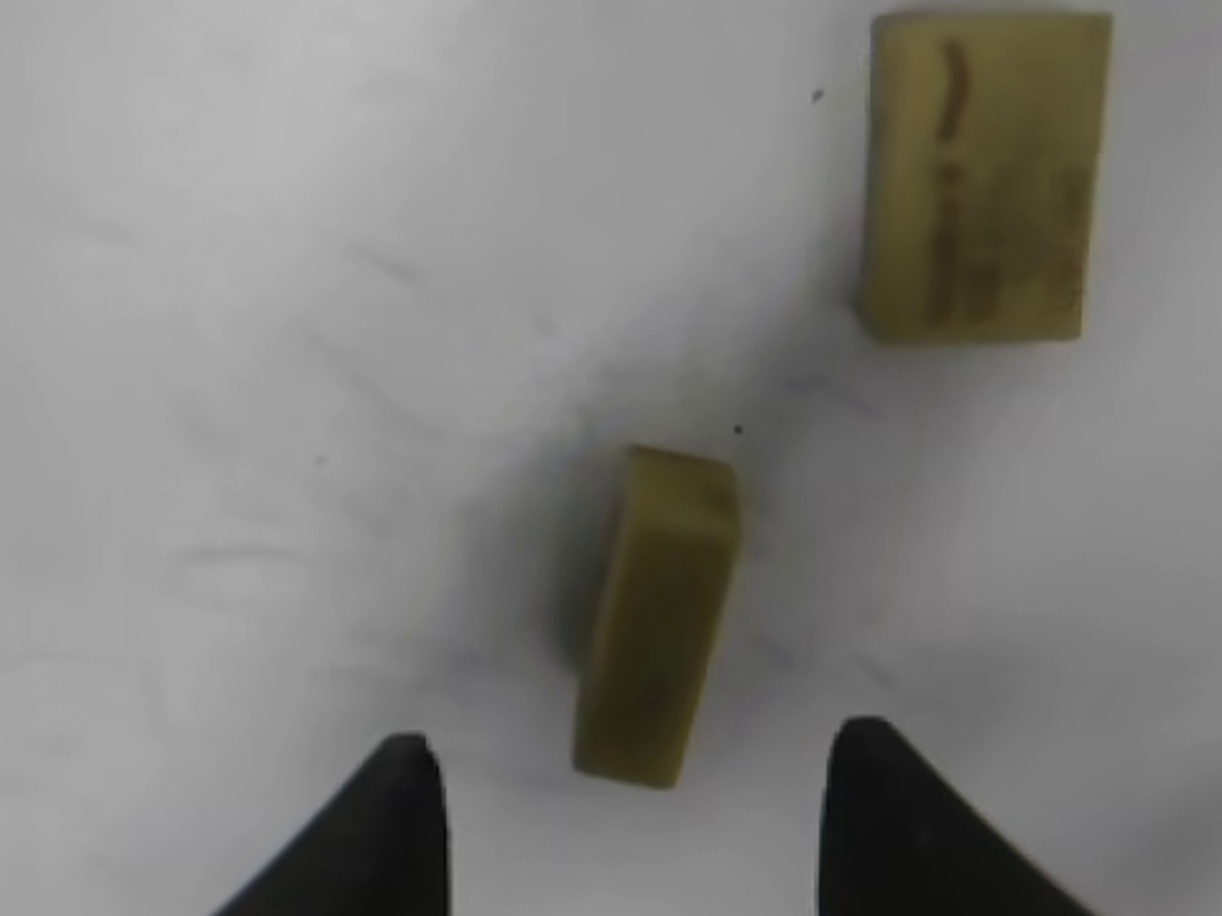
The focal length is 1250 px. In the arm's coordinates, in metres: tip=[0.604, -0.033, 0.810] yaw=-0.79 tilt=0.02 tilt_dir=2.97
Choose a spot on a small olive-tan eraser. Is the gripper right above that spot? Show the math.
Small olive-tan eraser: at (654, 616)
Going straight down, the gripper lands at: (641, 719)
Error right in the picture ≈ 0.002 m
Error up in the picture ≈ 0.012 m
Picture right, in the arm's axes = (cos(yaw), sin(yaw)) = (cos(-0.79), sin(-0.79)) = (0.704, -0.710)
Picture up, in the arm's axes = (-sin(yaw), cos(yaw)) = (0.710, 0.704)
Move = error right · picture right + error up · picture up = 0.002 · (0.704, -0.710) + 0.012 · (0.710, 0.704) = (0.010, 0.007) m
Target = tip + move = (0.604, -0.033) + (0.010, 0.007) = (0.614, -0.026) m
Length of the move = √(0.010² + 0.007²) = 0.012 m
Lined up (within 0.02 m)? 0.012 < 0.02, so yes
